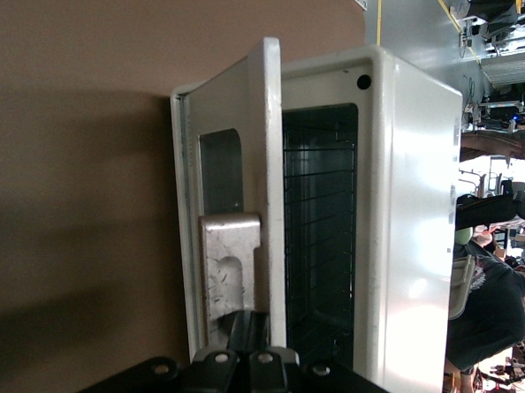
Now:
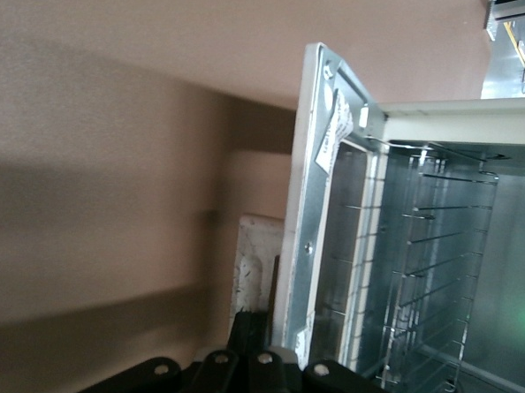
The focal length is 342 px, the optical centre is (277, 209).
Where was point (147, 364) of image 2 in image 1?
on the gripper
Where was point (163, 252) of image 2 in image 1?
out of view
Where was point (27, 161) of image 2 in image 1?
out of view
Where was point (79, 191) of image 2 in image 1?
out of view
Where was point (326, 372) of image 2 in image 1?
on the gripper
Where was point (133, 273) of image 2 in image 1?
out of view
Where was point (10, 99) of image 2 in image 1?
out of view
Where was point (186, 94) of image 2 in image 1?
out of view
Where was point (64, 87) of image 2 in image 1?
out of view
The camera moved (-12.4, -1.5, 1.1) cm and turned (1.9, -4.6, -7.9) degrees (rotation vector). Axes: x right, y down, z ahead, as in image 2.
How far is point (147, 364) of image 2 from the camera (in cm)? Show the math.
Same point in image 1: it moves with the camera, so can't triangulate
Estimated depth ≈ 10.2 cm
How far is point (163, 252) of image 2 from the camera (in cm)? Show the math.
Same point in image 1: out of view, so can't triangulate
Estimated depth ≈ 19.6 cm
